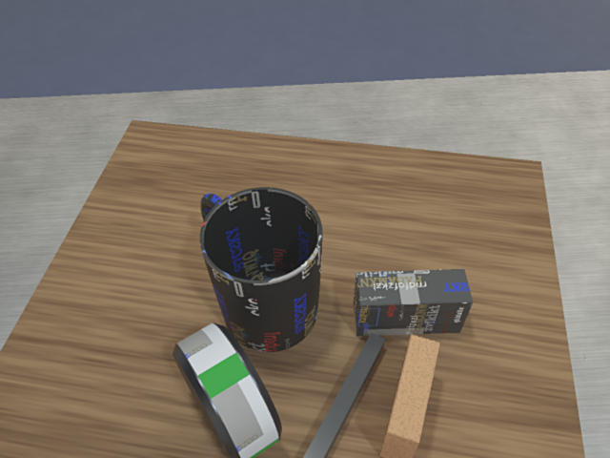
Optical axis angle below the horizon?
roughly 51°
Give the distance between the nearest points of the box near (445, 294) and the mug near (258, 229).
roughly 2.6 cm
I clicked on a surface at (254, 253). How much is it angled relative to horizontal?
roughly 88°
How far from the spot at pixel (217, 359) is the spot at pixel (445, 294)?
roughly 16.8 cm
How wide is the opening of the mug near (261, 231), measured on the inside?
roughly 7.6 cm
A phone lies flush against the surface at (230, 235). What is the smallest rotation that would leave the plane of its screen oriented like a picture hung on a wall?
roughly 1°
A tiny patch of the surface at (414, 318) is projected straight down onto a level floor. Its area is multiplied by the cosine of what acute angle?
roughly 90°
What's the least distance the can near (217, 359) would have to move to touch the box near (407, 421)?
roughly 6.3 cm
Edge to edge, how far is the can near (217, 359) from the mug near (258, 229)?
roughly 1.4 cm
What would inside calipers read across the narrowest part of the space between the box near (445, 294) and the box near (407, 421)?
roughly 2.4 cm
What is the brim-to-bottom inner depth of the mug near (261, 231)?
roughly 9.6 cm
